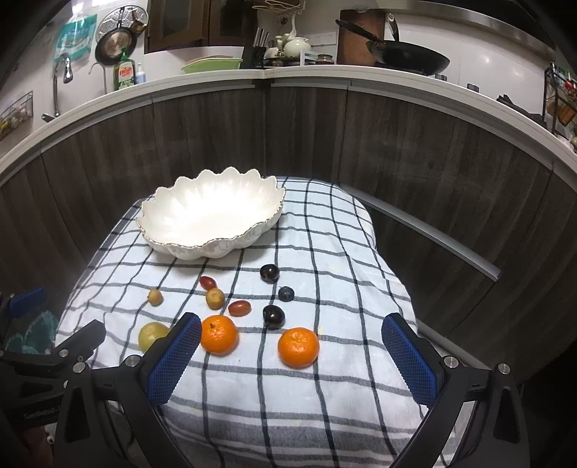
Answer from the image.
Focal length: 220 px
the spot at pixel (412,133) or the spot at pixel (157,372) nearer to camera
the spot at pixel (157,372)
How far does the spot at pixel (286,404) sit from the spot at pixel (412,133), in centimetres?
~59.5 cm
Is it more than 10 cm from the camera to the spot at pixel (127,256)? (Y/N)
Y
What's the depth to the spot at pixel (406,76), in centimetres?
~34.6 cm
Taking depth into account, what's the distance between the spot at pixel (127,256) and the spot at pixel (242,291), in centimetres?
~25.0 cm
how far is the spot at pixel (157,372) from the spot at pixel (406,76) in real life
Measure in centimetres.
~61.1 cm
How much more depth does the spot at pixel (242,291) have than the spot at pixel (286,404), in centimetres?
~11.9 cm
